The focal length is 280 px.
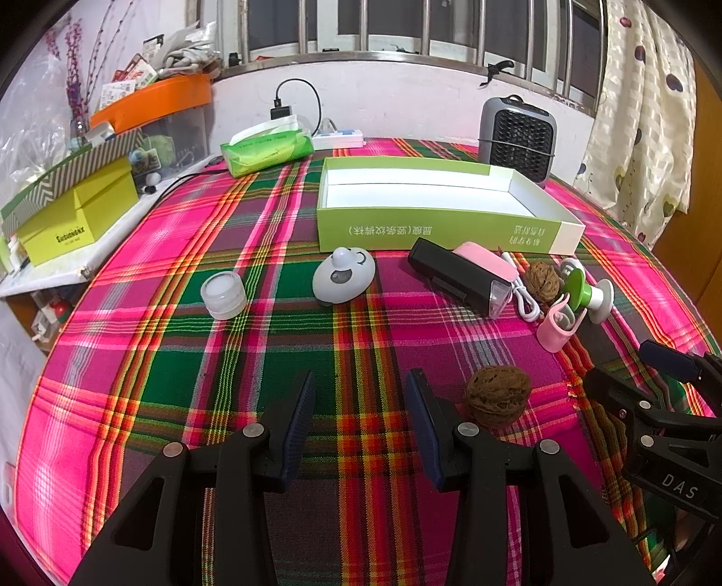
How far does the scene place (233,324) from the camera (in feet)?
0.505

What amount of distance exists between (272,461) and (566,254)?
11.05 inches

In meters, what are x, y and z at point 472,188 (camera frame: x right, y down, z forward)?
(0.140, -0.149, 0.308)

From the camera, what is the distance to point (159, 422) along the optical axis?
0.345ft

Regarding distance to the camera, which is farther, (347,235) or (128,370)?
(347,235)

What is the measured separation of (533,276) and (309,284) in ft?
0.490

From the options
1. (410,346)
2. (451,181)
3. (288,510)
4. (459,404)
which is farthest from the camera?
(451,181)

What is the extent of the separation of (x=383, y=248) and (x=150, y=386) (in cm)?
18.0

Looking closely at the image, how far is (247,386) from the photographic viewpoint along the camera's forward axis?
125 millimetres

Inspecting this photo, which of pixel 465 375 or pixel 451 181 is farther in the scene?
pixel 451 181

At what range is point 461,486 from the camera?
63mm

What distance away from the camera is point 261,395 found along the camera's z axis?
0.399 ft

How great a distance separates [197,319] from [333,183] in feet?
0.720

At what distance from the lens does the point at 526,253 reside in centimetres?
21.1

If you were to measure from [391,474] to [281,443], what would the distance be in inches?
2.00

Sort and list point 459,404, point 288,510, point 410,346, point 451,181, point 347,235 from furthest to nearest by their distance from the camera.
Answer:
point 451,181 > point 347,235 > point 410,346 > point 459,404 > point 288,510

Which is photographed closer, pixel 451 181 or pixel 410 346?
pixel 410 346

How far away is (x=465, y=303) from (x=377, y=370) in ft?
0.243

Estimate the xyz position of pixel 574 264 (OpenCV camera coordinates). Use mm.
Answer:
(163, -32, 165)

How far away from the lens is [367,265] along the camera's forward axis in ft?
0.520

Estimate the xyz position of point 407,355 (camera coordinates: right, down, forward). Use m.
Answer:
(0.024, 0.025, 0.139)

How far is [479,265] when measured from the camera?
160mm

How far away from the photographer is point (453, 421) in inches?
3.24
